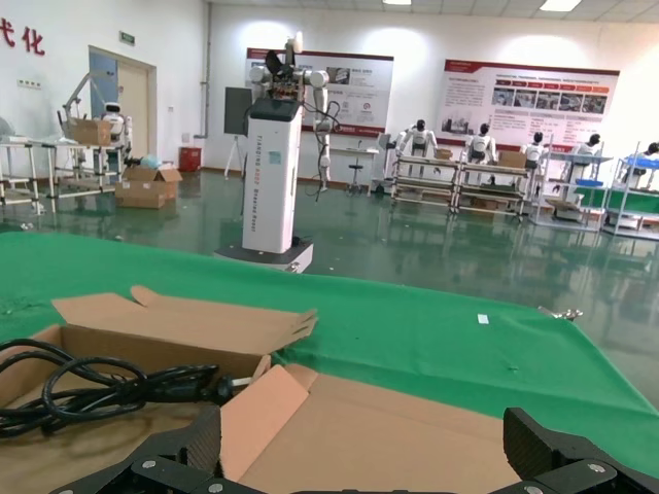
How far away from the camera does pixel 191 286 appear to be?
0.73 metres

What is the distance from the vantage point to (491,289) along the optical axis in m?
3.14

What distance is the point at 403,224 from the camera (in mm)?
4923

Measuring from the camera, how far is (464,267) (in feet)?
11.91

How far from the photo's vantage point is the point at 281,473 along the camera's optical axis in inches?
12.45

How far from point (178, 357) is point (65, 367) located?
109 mm

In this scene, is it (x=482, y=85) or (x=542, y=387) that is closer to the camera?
(x=542, y=387)

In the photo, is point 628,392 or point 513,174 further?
point 513,174

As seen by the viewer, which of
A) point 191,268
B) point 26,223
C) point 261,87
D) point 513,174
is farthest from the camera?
point 513,174

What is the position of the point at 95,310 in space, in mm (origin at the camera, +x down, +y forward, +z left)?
(81, 534, 316)

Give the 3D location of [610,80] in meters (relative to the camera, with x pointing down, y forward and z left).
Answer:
(-2.414, 5.701, -3.980)

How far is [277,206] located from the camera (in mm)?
2554

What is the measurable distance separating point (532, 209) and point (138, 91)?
239.31 inches

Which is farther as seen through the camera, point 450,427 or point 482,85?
point 482,85

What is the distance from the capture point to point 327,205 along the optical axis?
5.53 meters

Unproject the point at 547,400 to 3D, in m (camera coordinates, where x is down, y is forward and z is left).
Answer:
(0.181, 0.477, -0.257)

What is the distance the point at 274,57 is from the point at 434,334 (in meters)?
2.33

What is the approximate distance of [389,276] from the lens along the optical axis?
127.47 inches

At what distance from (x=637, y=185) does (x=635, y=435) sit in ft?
19.21

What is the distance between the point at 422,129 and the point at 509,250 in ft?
9.06

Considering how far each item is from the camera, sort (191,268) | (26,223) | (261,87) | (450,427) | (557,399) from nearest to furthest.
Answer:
1. (450,427)
2. (557,399)
3. (191,268)
4. (261,87)
5. (26,223)

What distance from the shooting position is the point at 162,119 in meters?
6.43

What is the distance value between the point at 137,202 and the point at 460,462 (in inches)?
201.74
